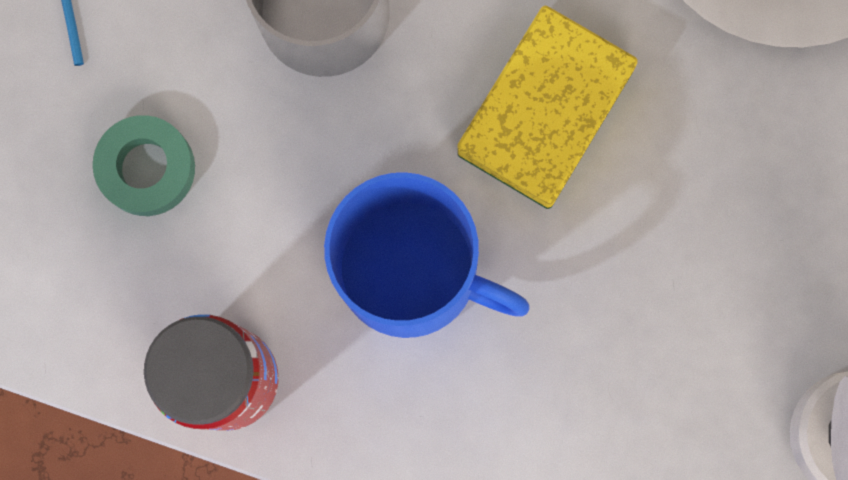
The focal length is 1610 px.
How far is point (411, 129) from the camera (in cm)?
102.5
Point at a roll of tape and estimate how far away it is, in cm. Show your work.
Location: (134, 137)
Edge pixels: (108, 129), (179, 201)
Size in pixels = sqrt((179 - 108)^2 + (201 - 129)^2) = 101 px
True size ≈ 6.4 cm
Distance from the camera = focal length * true size / size in pixels = 1610 * 6.4 / 101 = 102.0 cm
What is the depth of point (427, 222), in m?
1.014
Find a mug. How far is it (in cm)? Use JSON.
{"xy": [409, 257], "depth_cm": 101.1}
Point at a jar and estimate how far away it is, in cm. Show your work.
Location: (210, 374)
Edge pixels: (206, 429), (216, 316)
Size in pixels = sqrt((216 - 206)^2 + (429 - 316)^2) = 113 px
True size ≈ 6.5 cm
Distance from the camera = focal length * true size / size in pixels = 1610 * 6.5 / 113 = 92.6 cm
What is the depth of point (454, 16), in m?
1.034
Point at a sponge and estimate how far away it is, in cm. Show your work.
Location: (546, 107)
Edge pixels: (501, 181), (591, 31)
Size in pixels = sqrt((591 - 501)^2 + (181 - 31)^2) = 175 px
True size ≈ 11.0 cm
Distance from the camera = focal length * true size / size in pixels = 1610 * 11.0 / 175 = 101.2 cm
